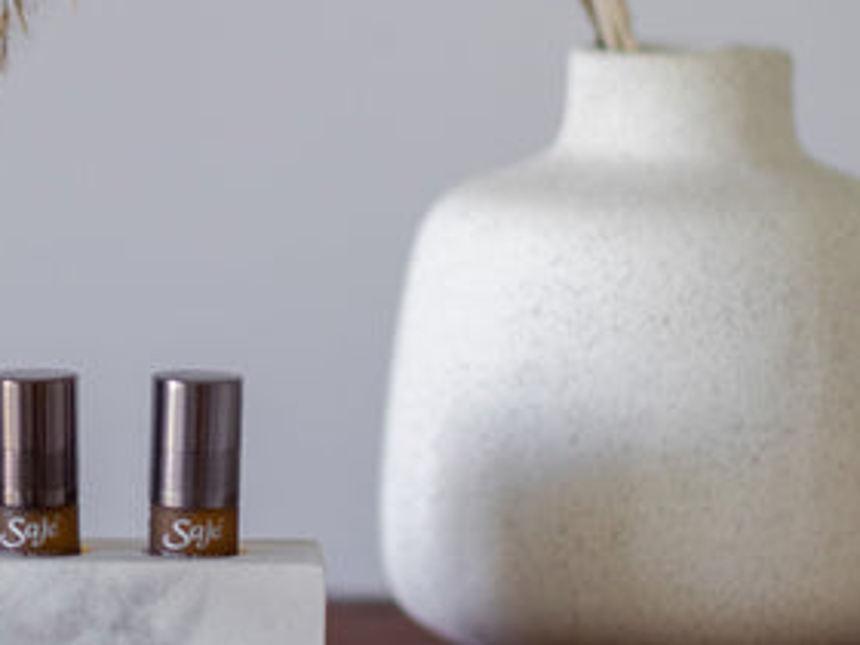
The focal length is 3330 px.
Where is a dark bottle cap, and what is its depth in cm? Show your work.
Location: (35, 440)
Edges: (35, 373), (35, 508)
Size in pixels = 508 − 373 = 135 px
True size ≈ 2.9 cm
Depth = focal length × true size ÷ size in pixels = 3330 × 2.9 ÷ 135 = 71.5 cm
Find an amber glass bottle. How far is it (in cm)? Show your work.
Location: (195, 465)
Edges: (188, 554), (201, 373)
Size in pixels = √((201 − 188)² + (554 − 373)²) = 181 px
True size ≈ 3.9 cm
Depth = focal length × true size ÷ size in pixels = 3330 × 3.9 ÷ 181 = 71.8 cm
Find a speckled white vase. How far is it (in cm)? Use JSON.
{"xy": [671, 397], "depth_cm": 73.5}
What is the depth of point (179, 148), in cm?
87.5
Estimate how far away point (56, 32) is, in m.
0.869
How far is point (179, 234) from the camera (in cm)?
87.8
